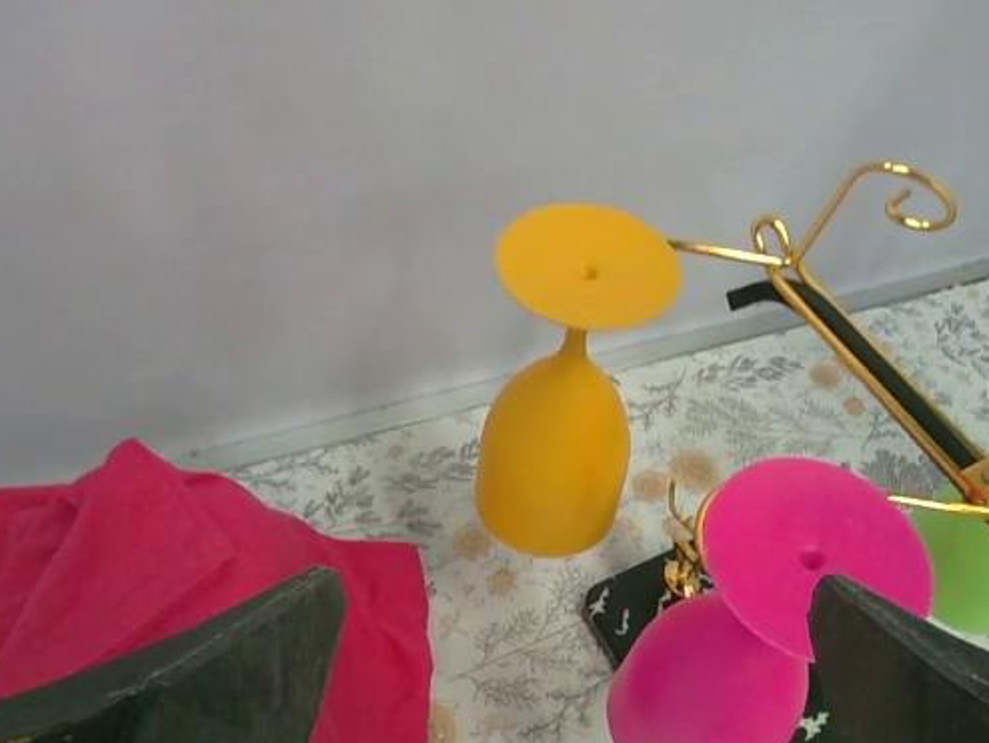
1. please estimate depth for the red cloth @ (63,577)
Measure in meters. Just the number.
0.377
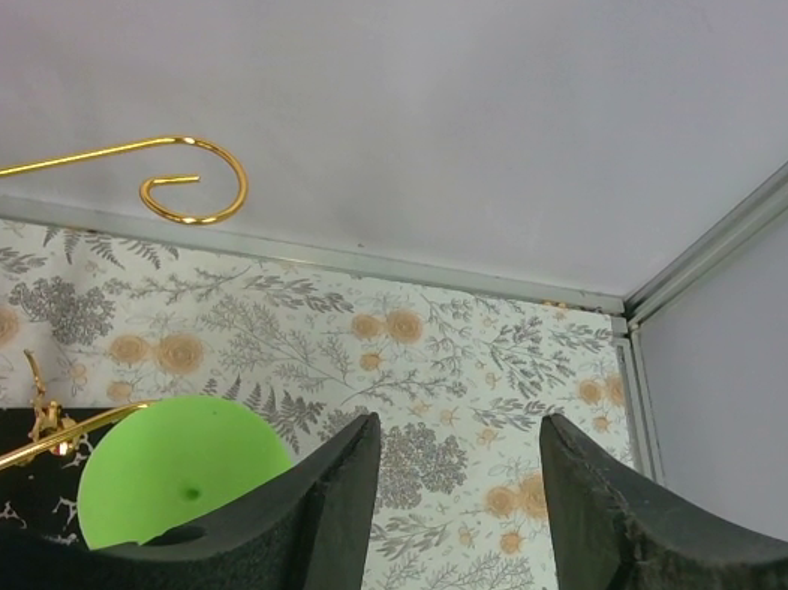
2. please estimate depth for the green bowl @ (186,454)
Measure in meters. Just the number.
0.229
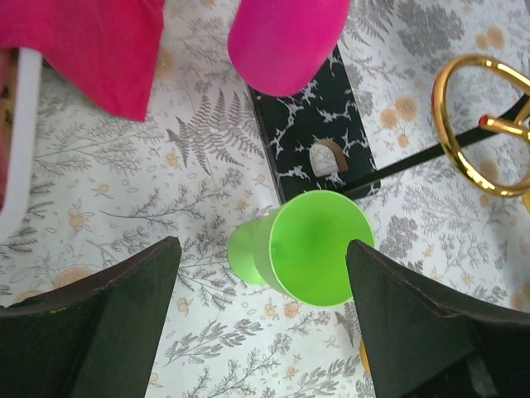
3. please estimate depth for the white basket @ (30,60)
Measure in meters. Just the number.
0.242
